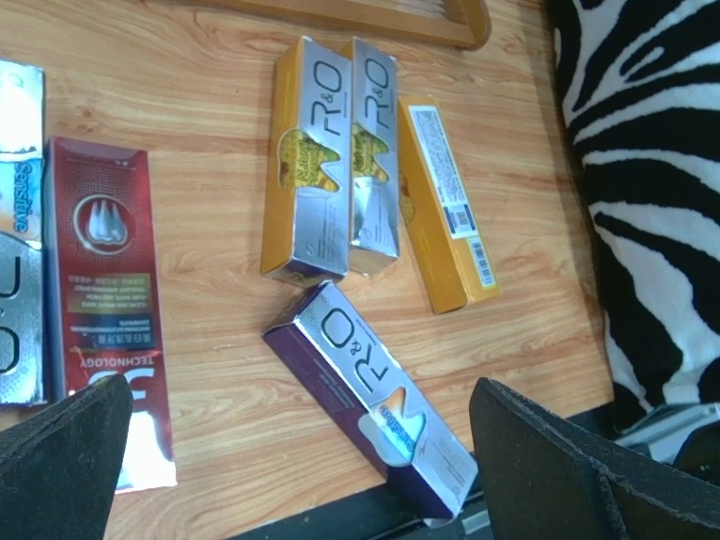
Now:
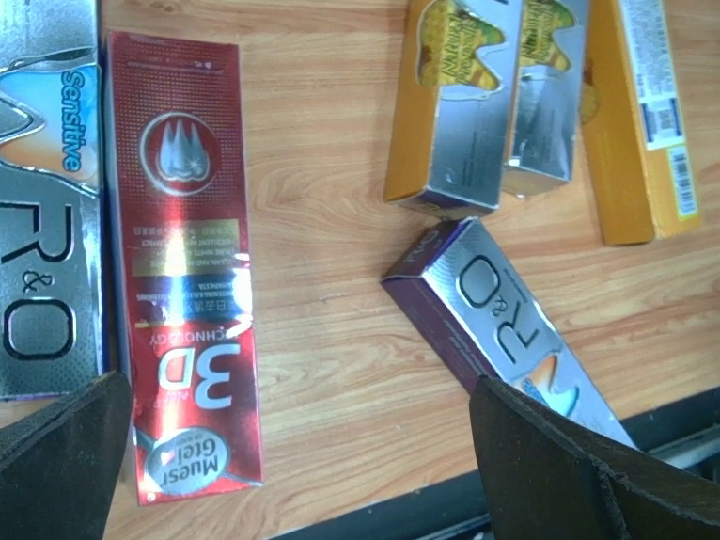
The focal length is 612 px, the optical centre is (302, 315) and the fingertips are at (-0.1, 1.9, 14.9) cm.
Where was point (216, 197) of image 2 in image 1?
[132, 257]
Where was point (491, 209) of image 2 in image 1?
[342, 275]
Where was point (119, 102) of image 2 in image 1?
[58, 185]
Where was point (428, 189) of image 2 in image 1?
[293, 259]
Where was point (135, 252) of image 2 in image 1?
[70, 294]
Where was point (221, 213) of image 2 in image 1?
[136, 268]
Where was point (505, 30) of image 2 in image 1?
[340, 152]
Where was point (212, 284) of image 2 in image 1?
[130, 322]
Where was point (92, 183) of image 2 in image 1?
[36, 242]
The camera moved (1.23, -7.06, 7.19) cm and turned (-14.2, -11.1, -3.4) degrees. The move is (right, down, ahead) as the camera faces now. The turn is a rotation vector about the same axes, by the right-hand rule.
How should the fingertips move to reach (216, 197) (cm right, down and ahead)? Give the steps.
Same point in image 1: (132, 257)
Lens distortion: small
Corrected for the turn = (132, 257) rotated by (14.2, 11.1, 3.4) degrees = (258, 94)
Parallax in y = 94 − 197 = -103 px
Pixels from centre = 94 − 315 = -221 px
Depth = (focal length × move down − pixels from centre × move ahead) / parallax = (612 × (-7.06) − (-221) × 7.19) / (-103) = (-4320.72 − (-1588.99)) / (-103) = -2731.73 / (-103) = 26.5 cm
Right of the camera = (x − centre x) × depth / focal length = (216 − 302) × 26.5 / 612 = -3.7 cm
Down from the camera = (y − centre y) × depth / focal length = (197 − 315) × 26.5 / 612 = -5.1 cm
From the fingertips = (right, down, depth) − fingertips = (-3.7, -5.1, 26.5) − (-0.1, 1.9, 14.9) = (-3.6, -7.0, 11.6) cm
Would the fingertips close on that exact spot? no
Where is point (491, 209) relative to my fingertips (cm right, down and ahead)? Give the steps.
Same point in image 1: (342, 275)
Lens distortion: small
Corrected for the turn = (342, 275) rotated by (14.2, 11.1, 3.4) degrees = (477, 119)
Parallax in y = 119 − 209 = -90 px
Pixels from centre = 119 − 315 = -196 px
Depth = (focal length × move down − pixels from centre × move ahead) / parallax = (612 × (-7.06) − (-196) × 7.19) / (-90) = (-4320.72 − (-1409.24)) / (-90) = -2911.48 / (-90) = 32.3 cm
Right of the camera = (x − centre x) × depth / focal length = (491 − 302) × 32.3 / 612 = 10.0 cm
Down from the camera = (y − centre y) × depth / focal length = (209 − 315) × 32.3 / 612 = -5.6 cm
From the fingertips = (right, down, depth) − fingertips = (10.0, -5.6, 32.3) − (-0.1, 1.9, 14.9) = (10.1, -7.5, 17.4) cm
Would the fingertips close on that exact spot? no
